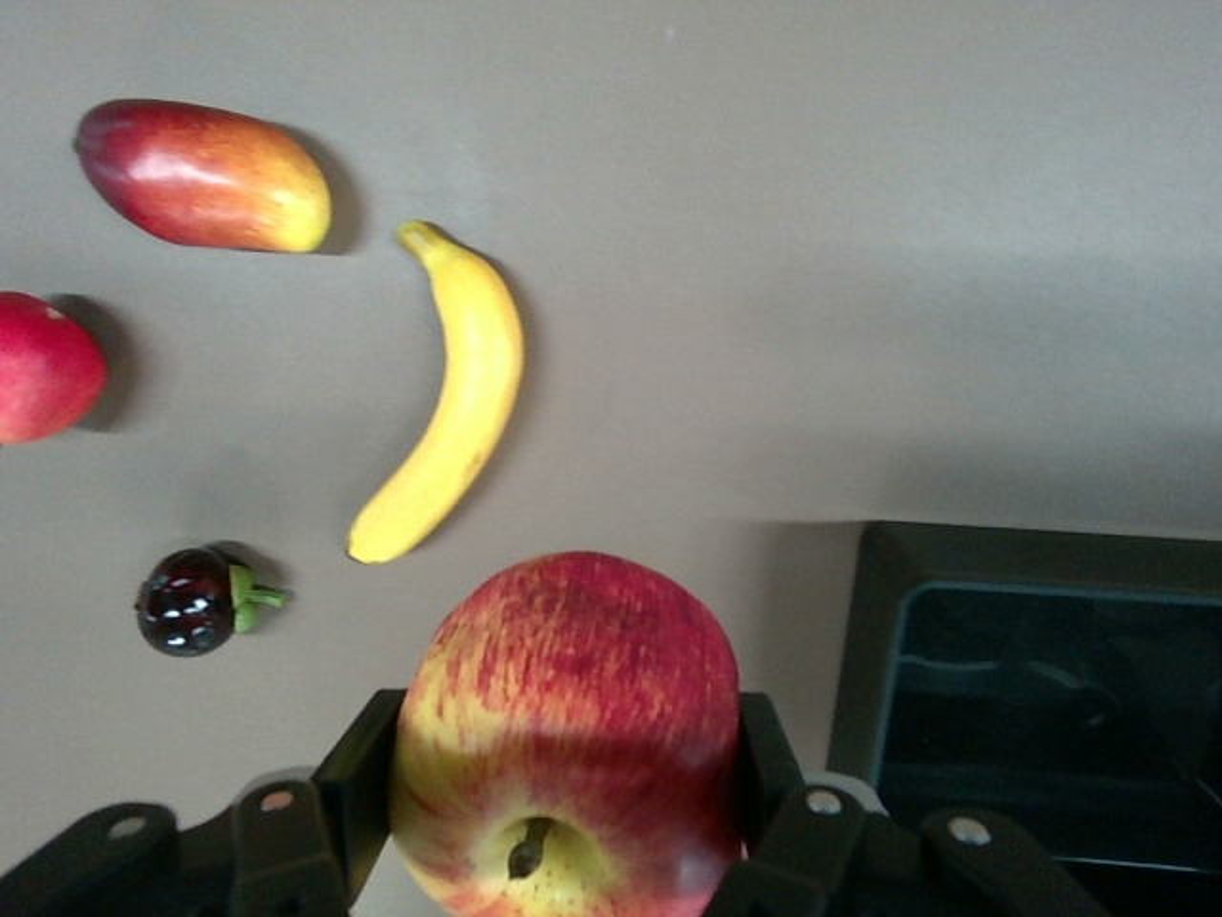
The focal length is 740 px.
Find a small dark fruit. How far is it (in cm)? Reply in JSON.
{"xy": [188, 602], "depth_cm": 41.2}
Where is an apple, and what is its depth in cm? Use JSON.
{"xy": [568, 736], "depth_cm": 12.2}
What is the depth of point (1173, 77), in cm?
35.1
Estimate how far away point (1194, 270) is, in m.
0.373
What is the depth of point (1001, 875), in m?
0.094
